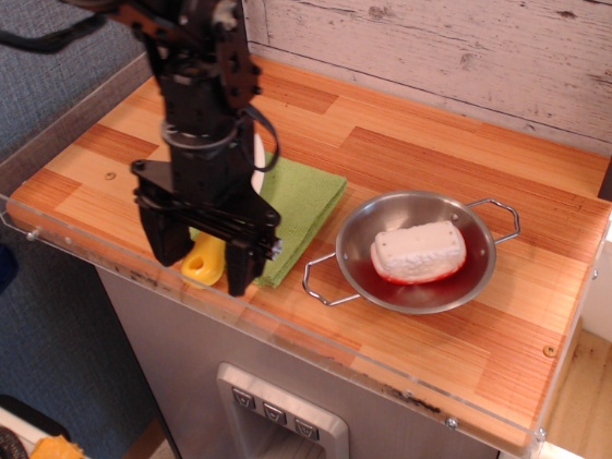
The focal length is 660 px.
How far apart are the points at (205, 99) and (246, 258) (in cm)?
9.7
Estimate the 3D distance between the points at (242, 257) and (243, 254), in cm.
0.3
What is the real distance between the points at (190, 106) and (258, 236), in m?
0.085
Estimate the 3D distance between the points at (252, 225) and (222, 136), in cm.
5.8
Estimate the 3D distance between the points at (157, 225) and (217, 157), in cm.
7.2
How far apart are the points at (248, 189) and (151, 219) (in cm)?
6.4
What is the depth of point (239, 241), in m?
0.374
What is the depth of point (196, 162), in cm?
35.6
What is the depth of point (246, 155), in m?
0.386
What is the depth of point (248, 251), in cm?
37.4
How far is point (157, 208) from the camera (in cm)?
39.4
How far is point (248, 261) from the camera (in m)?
0.379
